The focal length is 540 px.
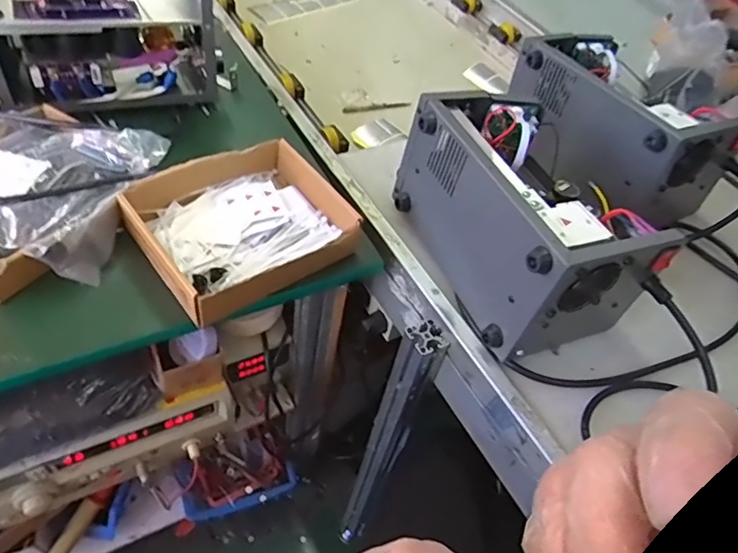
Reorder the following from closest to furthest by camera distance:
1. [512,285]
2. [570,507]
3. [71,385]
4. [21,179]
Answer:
[570,507] → [512,285] → [21,179] → [71,385]

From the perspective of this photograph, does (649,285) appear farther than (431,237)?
No

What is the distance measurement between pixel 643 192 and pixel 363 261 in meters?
0.374

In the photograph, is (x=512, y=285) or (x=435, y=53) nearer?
(x=512, y=285)

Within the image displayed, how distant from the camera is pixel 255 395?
3.001 feet

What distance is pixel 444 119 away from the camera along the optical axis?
1.995 feet

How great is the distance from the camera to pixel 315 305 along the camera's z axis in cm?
72.7

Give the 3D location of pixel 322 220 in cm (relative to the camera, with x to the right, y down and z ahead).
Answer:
(-5.8, -7.0, 68.1)

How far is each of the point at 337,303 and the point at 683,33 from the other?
2.417 feet

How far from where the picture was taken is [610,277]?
523 millimetres

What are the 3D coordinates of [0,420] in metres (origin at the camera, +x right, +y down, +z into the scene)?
(-0.439, 0.171, 0.649)

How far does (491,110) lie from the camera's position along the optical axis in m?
0.667

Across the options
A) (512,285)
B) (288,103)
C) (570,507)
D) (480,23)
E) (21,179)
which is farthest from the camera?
(480,23)

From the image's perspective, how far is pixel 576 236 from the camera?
0.520 metres

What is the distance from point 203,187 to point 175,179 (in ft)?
0.151

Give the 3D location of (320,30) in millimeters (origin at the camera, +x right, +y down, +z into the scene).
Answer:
(-110, -551, 1221)

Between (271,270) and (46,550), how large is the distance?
769 mm

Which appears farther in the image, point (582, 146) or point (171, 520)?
point (171, 520)

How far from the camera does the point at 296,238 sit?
0.649 metres

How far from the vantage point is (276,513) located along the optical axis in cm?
118.3

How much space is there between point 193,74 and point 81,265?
0.427 m

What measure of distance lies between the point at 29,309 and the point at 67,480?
30.7 centimetres

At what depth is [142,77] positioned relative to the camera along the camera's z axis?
795mm
